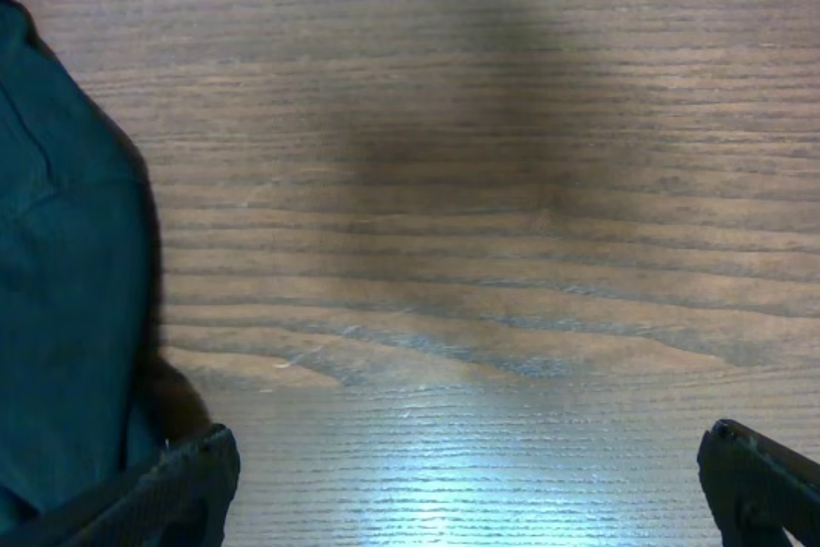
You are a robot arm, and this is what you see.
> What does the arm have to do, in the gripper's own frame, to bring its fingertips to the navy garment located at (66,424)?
Left by 0.149 m, then down by 0.057 m, then forward by 0.067 m.
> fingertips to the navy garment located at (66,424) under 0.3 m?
Yep.
